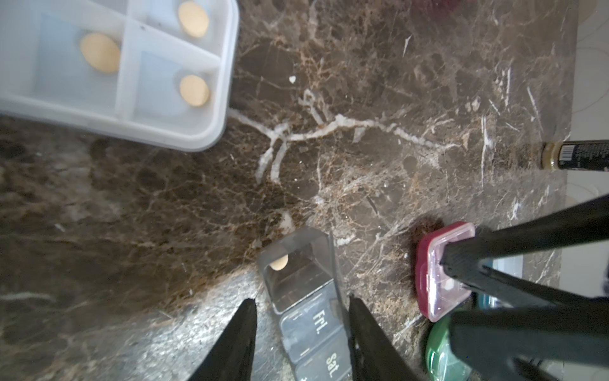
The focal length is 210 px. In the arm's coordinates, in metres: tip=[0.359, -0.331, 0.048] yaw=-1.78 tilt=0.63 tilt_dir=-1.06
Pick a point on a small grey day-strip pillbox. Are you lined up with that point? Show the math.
Small grey day-strip pillbox: at (316, 324)
Spot straight below the gripper: (289, 297)
Gap right in the picture ≈ 0.015 m
Gap up in the picture ≈ -0.016 m
Picture right, in the arm's axes = (cos(yaw), sin(yaw)) = (cos(-1.78), sin(-1.78)) = (-0.208, -0.978)
Picture up, in the arm's axes = (-sin(yaw), cos(yaw)) = (0.978, -0.208)
Move = gap right · picture right + gap up · picture up = 0.015 · (-0.208, -0.978) + (-0.016) · (0.978, -0.208) = (-0.019, -0.011) m
Goal = tip + move = (0.359, -0.331) + (-0.019, -0.011) = (0.340, -0.342) m
Distance to move = √((-0.019)² + (-0.011)²) = 0.022 m
Lined up (within 0.02 m)? 0.022 ≥ 0.02, so no
